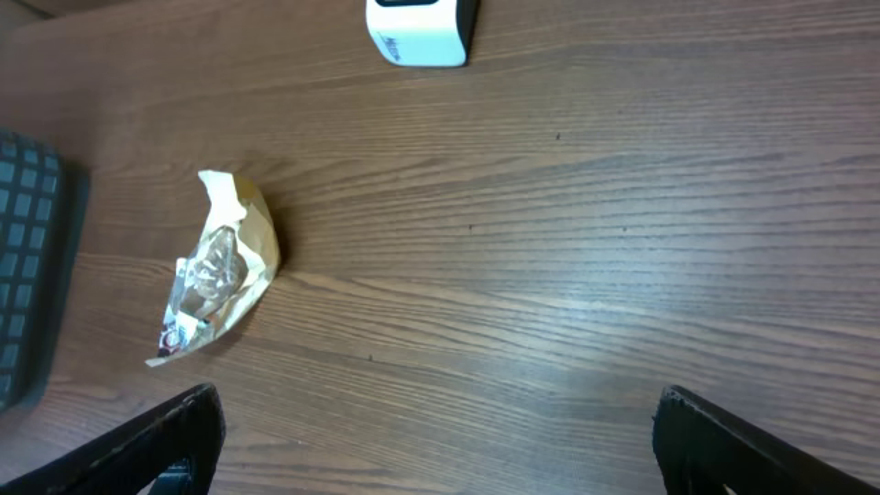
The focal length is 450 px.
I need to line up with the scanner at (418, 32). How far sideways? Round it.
Left 2 cm.

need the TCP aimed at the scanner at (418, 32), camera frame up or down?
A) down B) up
B)

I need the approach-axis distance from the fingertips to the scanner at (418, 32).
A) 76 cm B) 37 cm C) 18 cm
B)

